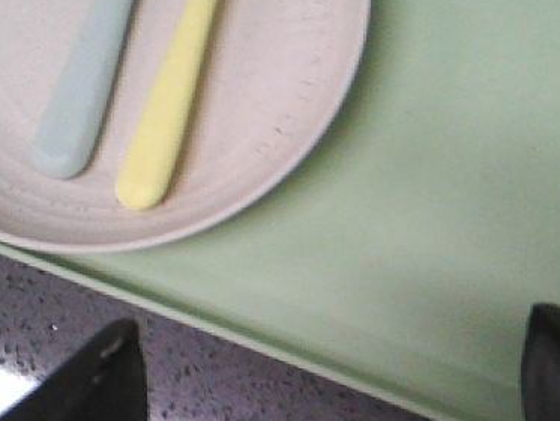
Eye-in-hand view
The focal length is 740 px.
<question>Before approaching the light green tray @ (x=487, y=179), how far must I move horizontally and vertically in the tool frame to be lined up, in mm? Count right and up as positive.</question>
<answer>56, -34</answer>
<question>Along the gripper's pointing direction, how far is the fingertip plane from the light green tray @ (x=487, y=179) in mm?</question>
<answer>168</answer>
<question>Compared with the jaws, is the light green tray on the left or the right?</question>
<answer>right</answer>
